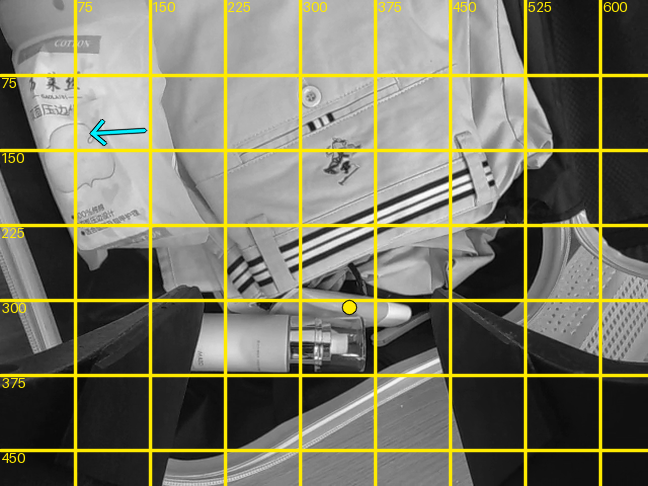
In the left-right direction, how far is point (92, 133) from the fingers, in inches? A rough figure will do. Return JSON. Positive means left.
{"left_in": 5}

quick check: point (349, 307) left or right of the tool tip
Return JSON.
{"result": "right"}

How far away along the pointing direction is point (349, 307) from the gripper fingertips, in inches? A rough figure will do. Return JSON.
{"result_in": 3}

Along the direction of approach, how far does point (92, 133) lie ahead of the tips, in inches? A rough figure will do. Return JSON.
{"result_in": 4}

